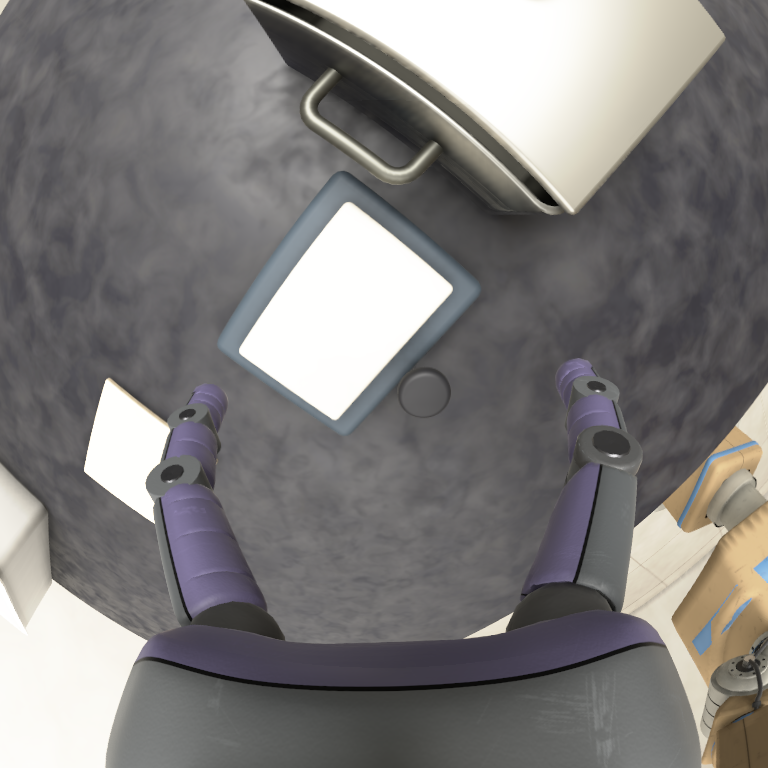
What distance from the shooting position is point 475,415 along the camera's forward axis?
11.89 inches

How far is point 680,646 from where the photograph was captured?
4.964ft

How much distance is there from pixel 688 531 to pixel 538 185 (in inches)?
29.07

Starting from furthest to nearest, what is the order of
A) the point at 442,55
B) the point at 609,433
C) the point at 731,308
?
1. the point at 731,308
2. the point at 442,55
3. the point at 609,433

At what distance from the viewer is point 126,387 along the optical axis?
0.286 meters

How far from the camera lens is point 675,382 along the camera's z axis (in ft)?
0.956

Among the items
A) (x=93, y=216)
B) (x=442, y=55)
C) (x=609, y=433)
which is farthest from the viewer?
(x=93, y=216)

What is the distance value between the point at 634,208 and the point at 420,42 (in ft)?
0.740

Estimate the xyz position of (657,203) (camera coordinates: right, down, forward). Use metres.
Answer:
(0.233, -0.153, 0.218)

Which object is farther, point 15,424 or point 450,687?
point 15,424

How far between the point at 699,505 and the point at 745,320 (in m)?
0.417

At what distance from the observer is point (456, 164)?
17.2 cm

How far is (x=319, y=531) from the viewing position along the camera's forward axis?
0.363 meters

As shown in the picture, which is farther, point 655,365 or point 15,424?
point 15,424

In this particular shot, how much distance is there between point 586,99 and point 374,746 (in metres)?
0.205

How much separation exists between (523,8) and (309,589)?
569 mm

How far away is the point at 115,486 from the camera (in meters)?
0.333

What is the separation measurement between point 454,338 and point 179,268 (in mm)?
224

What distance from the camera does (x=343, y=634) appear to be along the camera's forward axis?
0.477 m

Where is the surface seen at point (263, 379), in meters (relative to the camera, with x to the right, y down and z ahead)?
(-0.091, -0.003, 0.262)

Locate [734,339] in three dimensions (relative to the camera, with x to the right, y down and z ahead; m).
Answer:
(0.396, -0.050, 0.269)

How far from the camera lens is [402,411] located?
0.981 ft

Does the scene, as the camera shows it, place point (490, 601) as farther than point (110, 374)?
Yes
